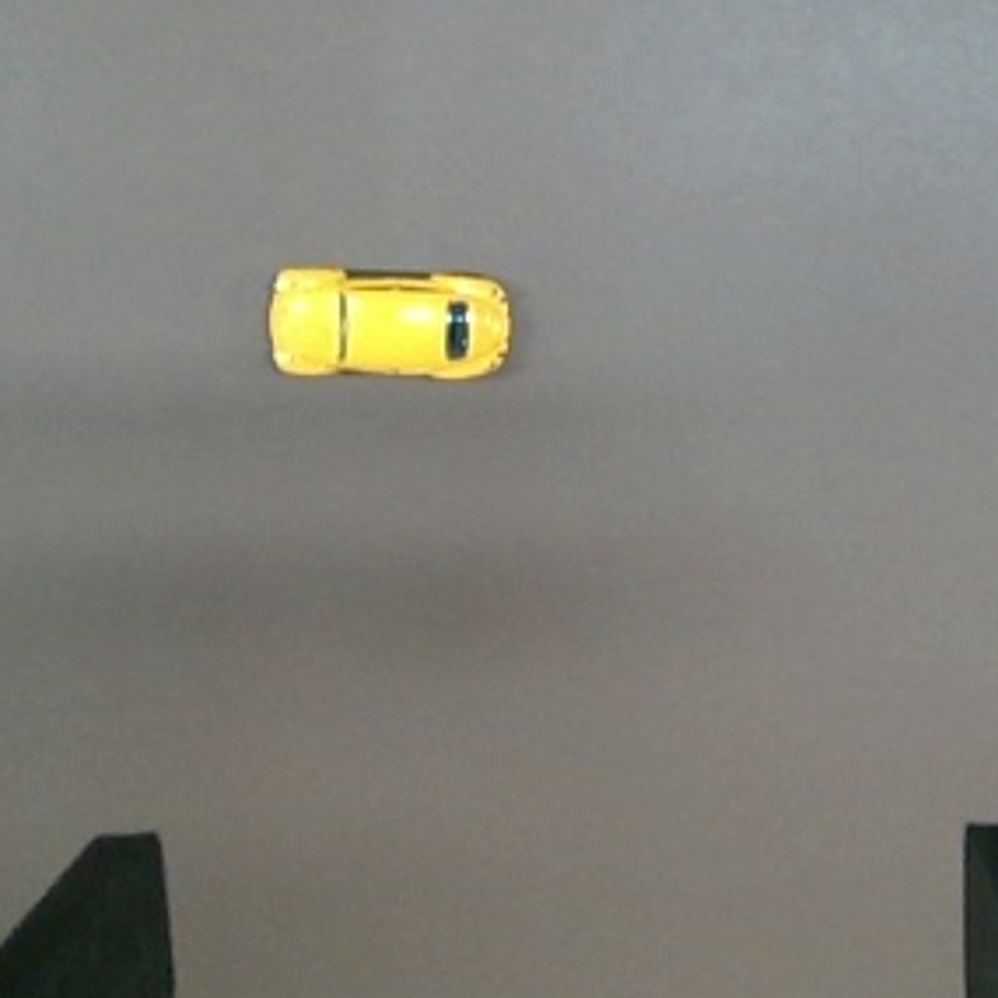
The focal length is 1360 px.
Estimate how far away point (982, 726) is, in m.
0.63
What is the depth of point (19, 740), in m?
0.63
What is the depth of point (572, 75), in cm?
59.9
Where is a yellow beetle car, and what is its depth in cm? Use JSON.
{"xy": [337, 316], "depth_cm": 57.8}
